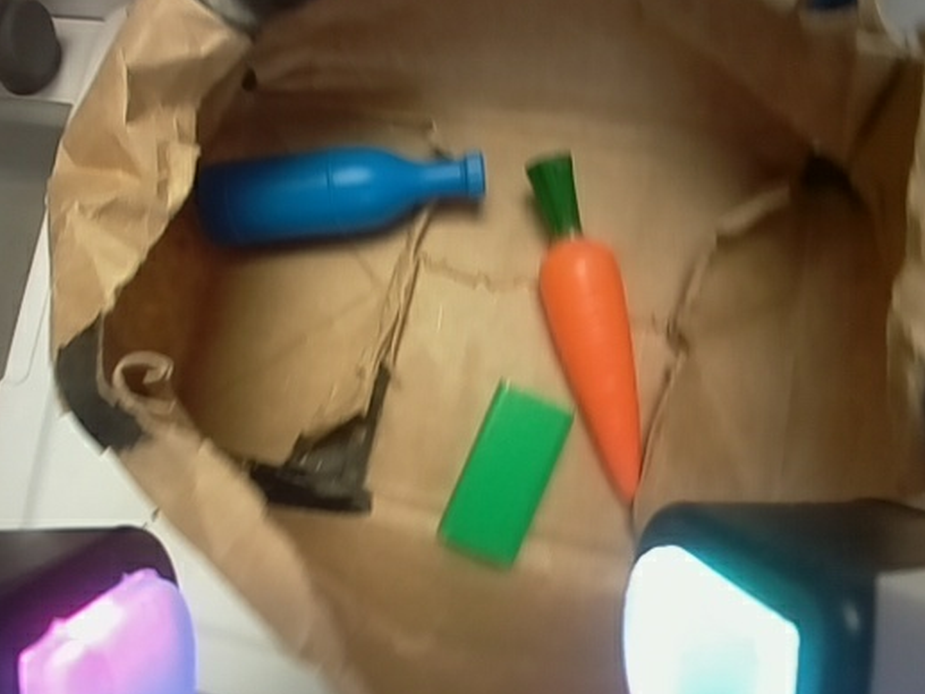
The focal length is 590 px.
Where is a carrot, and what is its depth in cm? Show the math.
Pixel: (582, 285)
Opposite edges: (548, 157), (633, 496)
Size in the image = √((633 - 548)² + (496 - 157)²) = 349 px
True size ≈ 12.7 cm
Depth = focal length · true size / size in the image = 590 · 12.7 / 349 = 21.5 cm
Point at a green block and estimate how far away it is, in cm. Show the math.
Pixel: (523, 435)
Opposite edges: (473, 553), (537, 398)
Size in the image = √((537 - 473)² + (553 - 398)²) = 168 px
True size ≈ 6.1 cm
Depth = focal length · true size / size in the image = 590 · 6.1 / 168 = 21.4 cm
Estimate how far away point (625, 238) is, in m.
0.232
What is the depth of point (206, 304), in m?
0.248
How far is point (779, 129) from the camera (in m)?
0.214
